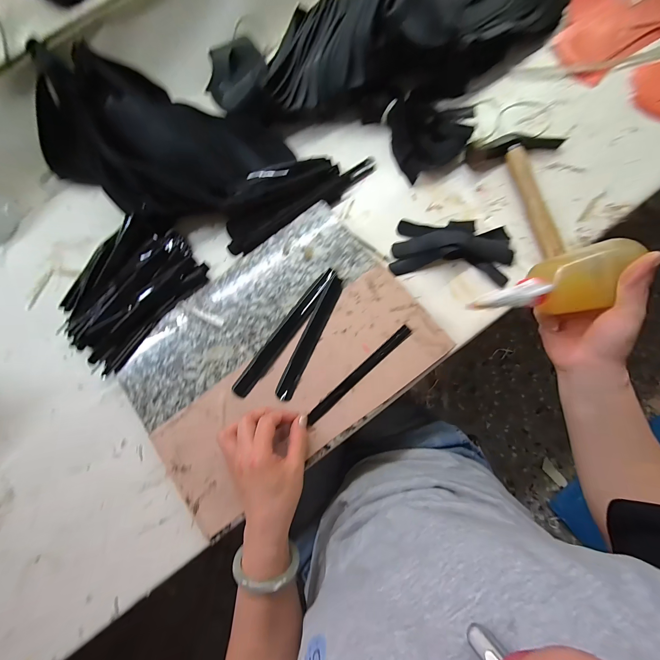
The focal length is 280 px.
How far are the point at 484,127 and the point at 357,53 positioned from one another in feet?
0.727

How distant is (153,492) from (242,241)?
364mm

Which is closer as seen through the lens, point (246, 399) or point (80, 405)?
point (246, 399)

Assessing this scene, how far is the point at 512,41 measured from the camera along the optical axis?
434 mm

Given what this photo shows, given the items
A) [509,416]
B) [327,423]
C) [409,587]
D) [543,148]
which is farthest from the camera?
[509,416]

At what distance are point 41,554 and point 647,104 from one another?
1068mm

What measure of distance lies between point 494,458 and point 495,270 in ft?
2.836

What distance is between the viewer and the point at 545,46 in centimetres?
46.2

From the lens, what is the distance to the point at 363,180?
442mm

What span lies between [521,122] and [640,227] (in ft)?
4.090

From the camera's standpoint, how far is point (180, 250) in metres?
0.424

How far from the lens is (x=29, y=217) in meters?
0.491

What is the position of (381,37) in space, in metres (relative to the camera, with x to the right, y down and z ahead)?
(0.073, -0.417, 0.399)

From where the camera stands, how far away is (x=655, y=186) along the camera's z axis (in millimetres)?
393

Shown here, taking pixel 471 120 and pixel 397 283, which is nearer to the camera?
pixel 397 283

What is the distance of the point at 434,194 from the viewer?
42.3 cm

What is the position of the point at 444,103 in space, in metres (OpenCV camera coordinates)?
(0.183, -0.361, 0.447)

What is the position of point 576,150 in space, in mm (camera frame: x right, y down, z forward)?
(368, -268, 418)

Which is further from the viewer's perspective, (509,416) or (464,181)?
(509,416)

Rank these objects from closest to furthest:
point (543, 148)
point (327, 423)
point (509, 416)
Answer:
point (327, 423)
point (543, 148)
point (509, 416)

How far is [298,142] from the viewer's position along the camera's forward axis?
1.480 feet

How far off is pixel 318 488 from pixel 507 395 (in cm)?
90.1

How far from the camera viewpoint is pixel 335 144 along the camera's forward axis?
458 millimetres
